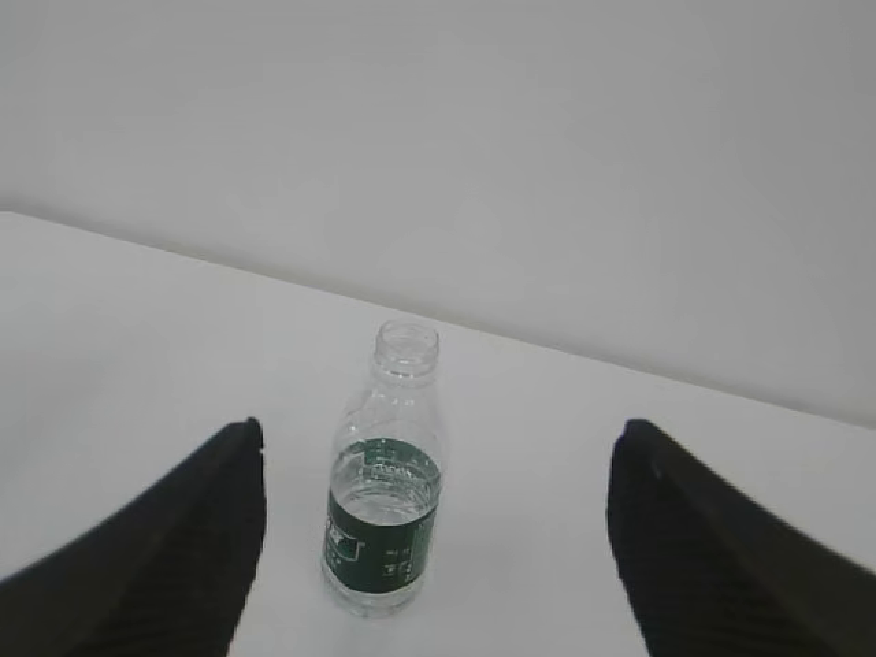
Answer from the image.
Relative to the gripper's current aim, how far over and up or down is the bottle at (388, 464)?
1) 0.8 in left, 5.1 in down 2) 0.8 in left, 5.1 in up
1
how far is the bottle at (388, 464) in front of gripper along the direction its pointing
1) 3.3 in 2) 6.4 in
2
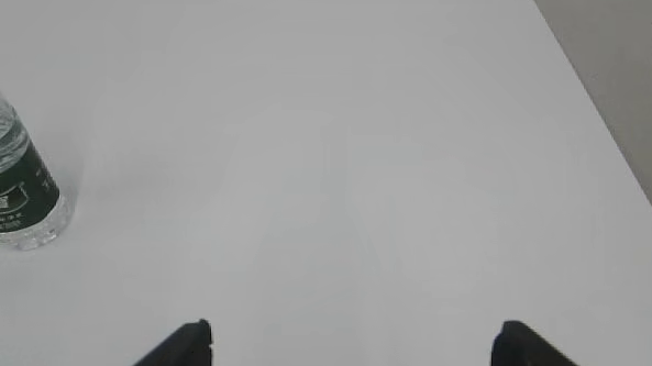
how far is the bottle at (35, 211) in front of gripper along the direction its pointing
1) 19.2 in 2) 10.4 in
2
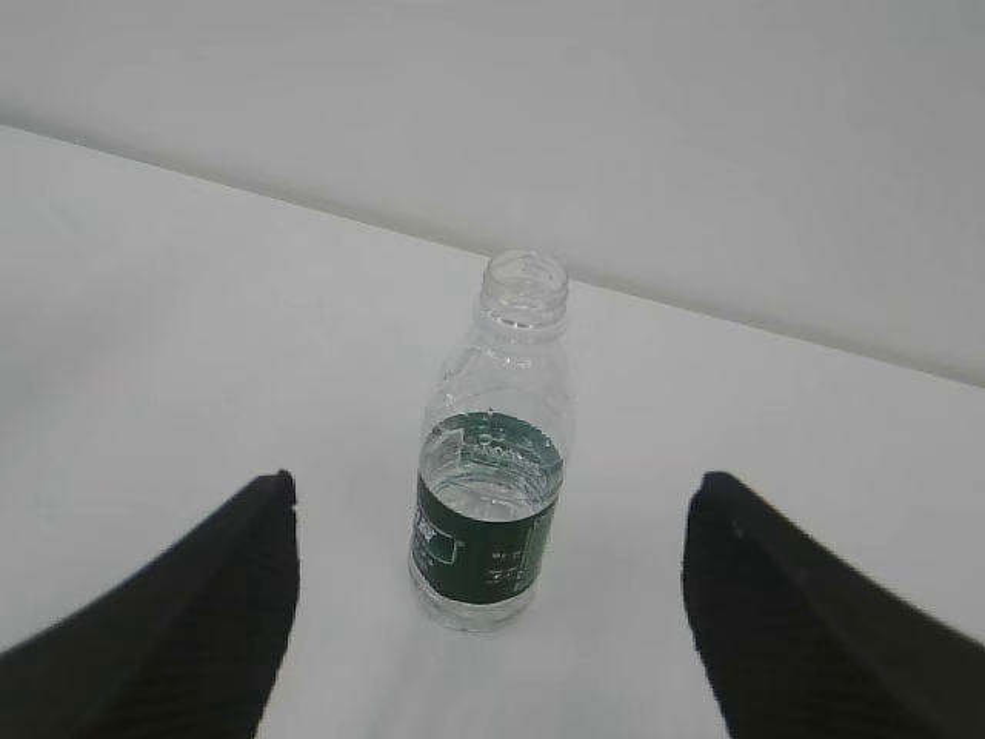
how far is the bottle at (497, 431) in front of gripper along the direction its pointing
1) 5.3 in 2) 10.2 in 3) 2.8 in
1
